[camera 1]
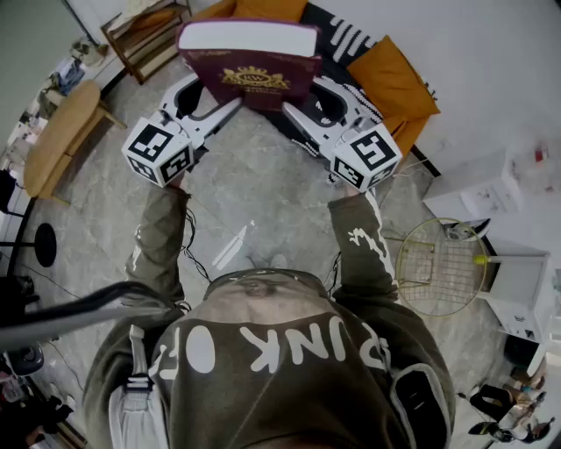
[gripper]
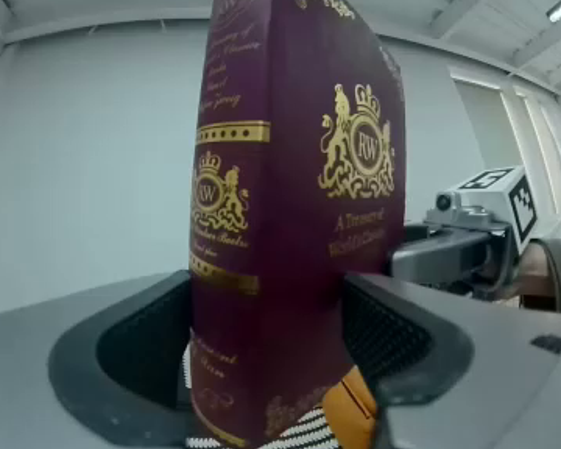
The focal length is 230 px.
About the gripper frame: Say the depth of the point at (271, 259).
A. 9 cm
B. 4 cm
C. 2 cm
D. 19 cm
A
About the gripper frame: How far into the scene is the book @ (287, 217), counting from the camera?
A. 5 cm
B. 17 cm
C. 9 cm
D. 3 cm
C
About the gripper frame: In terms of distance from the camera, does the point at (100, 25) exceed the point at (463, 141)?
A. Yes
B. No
B
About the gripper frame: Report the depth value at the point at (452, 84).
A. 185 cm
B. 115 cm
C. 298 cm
A
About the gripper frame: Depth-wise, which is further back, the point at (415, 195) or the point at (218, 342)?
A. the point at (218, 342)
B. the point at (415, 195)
B
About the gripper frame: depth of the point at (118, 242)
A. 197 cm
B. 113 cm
B
